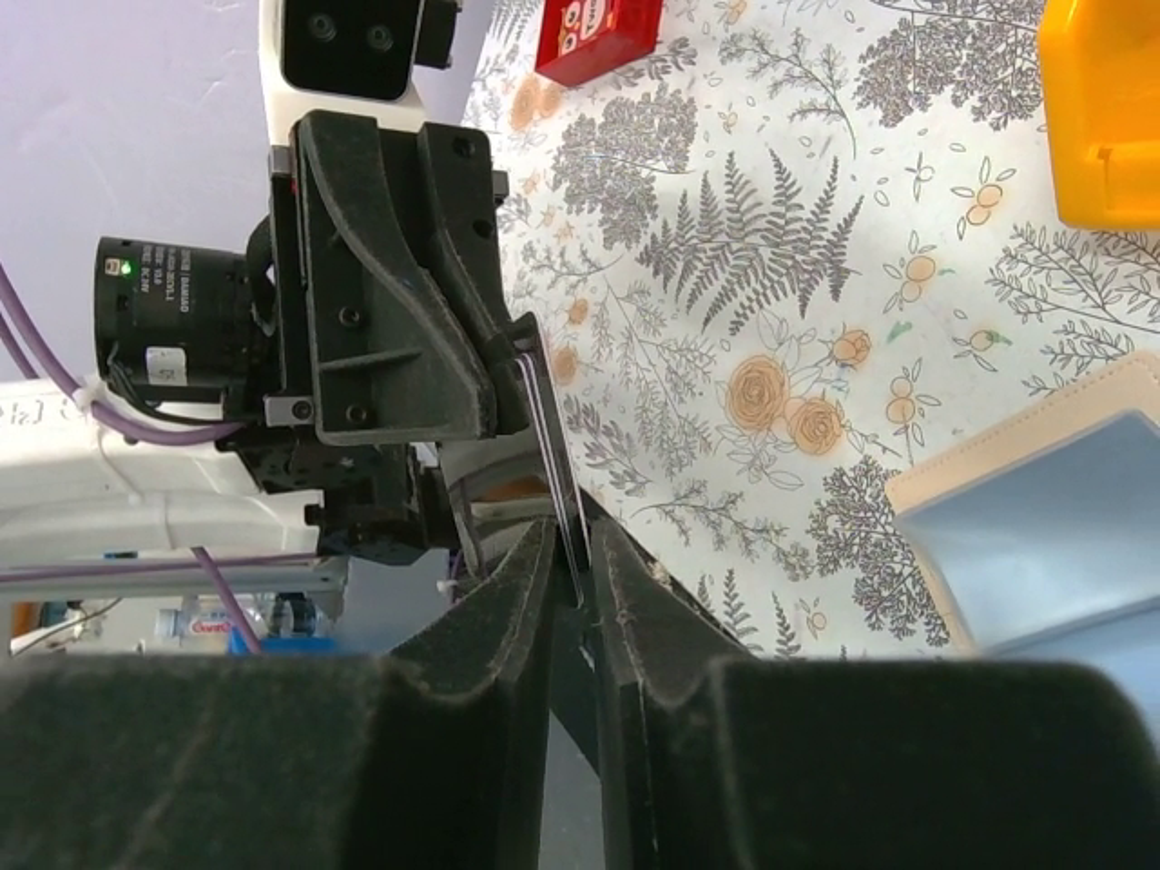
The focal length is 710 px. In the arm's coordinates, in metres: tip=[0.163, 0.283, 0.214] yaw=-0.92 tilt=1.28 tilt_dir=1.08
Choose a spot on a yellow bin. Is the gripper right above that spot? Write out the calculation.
Yellow bin: at (1097, 44)
Spot straight below the gripper: (573, 536)
Error right in the image ≈ 0.069 m
Error up in the image ≈ 0.140 m
Image right, in the arm's axes = (cos(yaw), sin(yaw)) = (cos(-0.92), sin(-0.92)) = (0.606, -0.796)
Image up, in the arm's axes = (-sin(yaw), cos(yaw)) = (0.796, 0.606)
Move = error right * image right + error up * image up = 0.069 * (0.606, -0.796) + 0.140 * (0.796, 0.606) = (0.153, 0.030) m
New position = tip + move = (0.163, 0.283) + (0.153, 0.030) = (0.316, 0.313) m
Length of the move = sqrt(0.153^2 + 0.030^2) = 0.156 m
Lined up (within 0.02 m)? 0.156 >= 0.02, so no
